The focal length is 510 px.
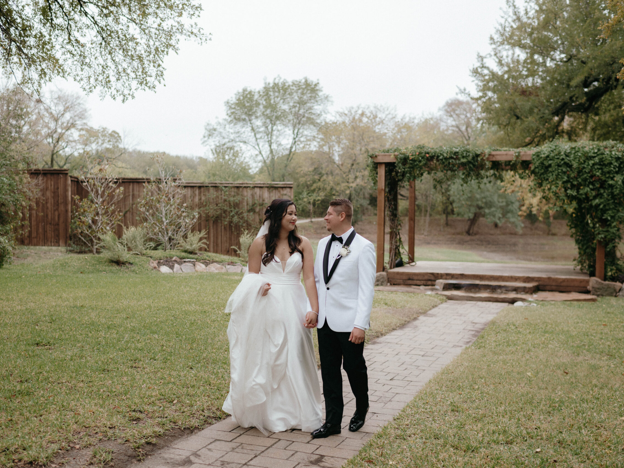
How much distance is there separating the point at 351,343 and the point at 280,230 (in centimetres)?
100

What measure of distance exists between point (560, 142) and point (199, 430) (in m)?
11.0

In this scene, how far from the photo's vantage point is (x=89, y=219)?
14528mm

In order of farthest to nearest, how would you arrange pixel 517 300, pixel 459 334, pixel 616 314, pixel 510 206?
pixel 510 206
pixel 517 300
pixel 616 314
pixel 459 334

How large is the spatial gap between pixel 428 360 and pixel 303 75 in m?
36.1

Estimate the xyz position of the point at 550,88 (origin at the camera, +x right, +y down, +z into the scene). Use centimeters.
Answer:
(721, -441, 1554)

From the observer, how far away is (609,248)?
11.3 meters

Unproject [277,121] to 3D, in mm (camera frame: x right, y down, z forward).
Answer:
(-2725, -8781, 39584)

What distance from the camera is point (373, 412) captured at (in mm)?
4287

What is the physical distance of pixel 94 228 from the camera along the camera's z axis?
14756mm

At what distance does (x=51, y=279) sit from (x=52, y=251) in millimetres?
5005

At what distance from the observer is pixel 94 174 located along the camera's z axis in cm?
1507

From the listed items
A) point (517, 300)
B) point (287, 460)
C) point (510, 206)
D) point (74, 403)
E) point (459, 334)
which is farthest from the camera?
point (510, 206)

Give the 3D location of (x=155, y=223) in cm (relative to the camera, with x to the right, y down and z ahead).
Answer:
(-461, -30, 1488)

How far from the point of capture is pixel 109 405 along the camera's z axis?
4.02 m

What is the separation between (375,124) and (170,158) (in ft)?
85.0

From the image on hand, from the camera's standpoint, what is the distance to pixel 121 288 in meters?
9.61

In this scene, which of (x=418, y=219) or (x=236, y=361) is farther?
(x=418, y=219)

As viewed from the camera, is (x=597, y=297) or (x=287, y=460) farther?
(x=597, y=297)

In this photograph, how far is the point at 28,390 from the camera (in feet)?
13.8

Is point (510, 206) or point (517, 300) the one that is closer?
point (517, 300)

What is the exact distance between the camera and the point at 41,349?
5.46 m

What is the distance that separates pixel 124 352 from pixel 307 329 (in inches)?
103
